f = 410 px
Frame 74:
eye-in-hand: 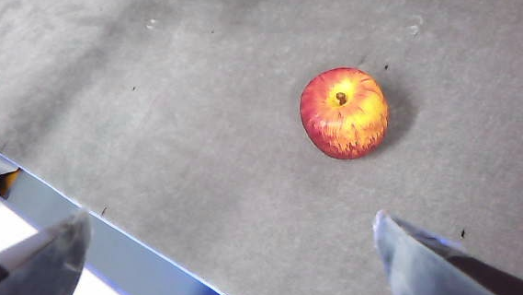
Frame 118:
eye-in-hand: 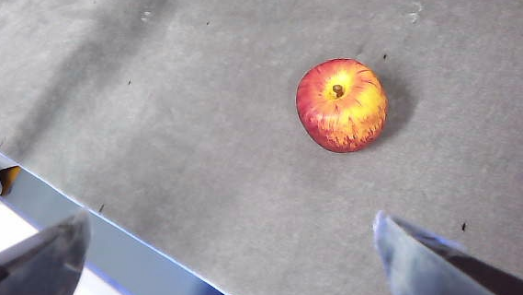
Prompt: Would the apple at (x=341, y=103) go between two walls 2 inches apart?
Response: no

